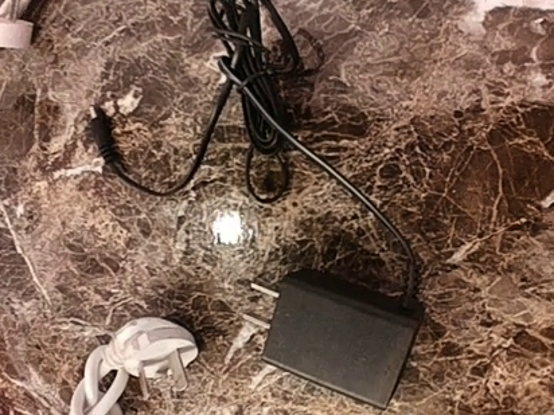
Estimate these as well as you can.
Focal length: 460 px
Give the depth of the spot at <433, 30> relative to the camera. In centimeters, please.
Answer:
Depth: 16.1 cm.
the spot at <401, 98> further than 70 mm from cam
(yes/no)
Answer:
Yes
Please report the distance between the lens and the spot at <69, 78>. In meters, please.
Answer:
Its depth is about 0.243 m.
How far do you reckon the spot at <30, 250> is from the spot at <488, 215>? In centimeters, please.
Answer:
I get 25.0 cm.
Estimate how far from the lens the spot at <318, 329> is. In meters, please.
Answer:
0.150 m from the camera.
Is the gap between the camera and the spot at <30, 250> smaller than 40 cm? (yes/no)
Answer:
Yes
